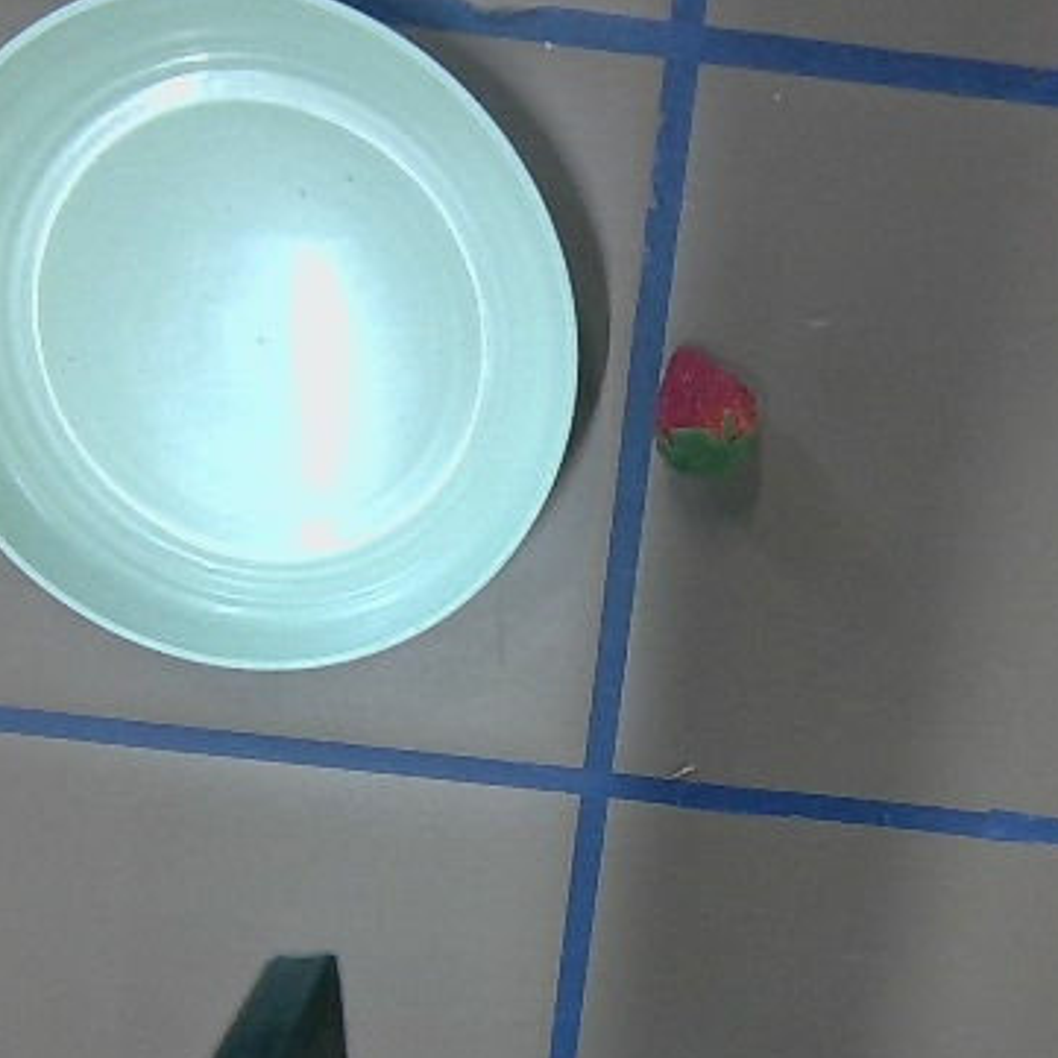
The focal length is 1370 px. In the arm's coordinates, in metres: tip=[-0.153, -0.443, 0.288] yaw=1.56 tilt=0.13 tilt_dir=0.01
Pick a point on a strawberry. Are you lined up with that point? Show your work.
Strawberry: pixel (704, 402)
Going straight down, the gripper lands at: (707, 482)
Error right in the image ≈ -0.001 m
Error up in the image ≈ 0.023 m
Image right, in the arm's axes = (cos(yaw), sin(yaw)) = (cos(1.56), sin(1.56)) = (0.011, 1.000)
Image up, in the arm's axes = (-sin(yaw), cos(yaw)) = (-1.000, 0.011)
Move = error right × image right + error up × image up = -0.001 × (0.011, 1.000) + 0.023 × (-1.000, 0.011) = (-0.023, -0.001) m
Goal = tip + move = (-0.153, -0.443) + (-0.023, -0.001) = (-0.176, -0.444) m
Distance to move = √((-0.023)² + (-0.001)²) = 0.023 m
Lined up (within 0.02 m)? 0.023 ≥ 0.02, so no
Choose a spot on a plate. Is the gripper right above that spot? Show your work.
Plate: pixel (235, 326)
Going straight down, the gripper lands at: (707, 482)
Error right in the image ≈ -0.141 m
Error up in the image ≈ 0.045 m
Image right, in the arm's axes = (cos(yaw), sin(yaw)) = (cos(1.56), sin(1.56)) = (0.011, 1.000)
Image up, in the arm's axes = (-sin(yaw), cos(yaw)) = (-1.000, 0.011)
Move = error right × image right + error up × image up = -0.141 × (0.011, 1.000) + 0.045 × (-1.000, 0.011) = (-0.047, -0.141) m
Goal = tip + move = (-0.153, -0.443) + (-0.047, -0.141) = (-0.200, -0.584) m
Distance to move = √((-0.047)² + (-0.141)²) = 0.149 m
Lined up (within 0.02 m)? 0.149 ≥ 0.02, so no
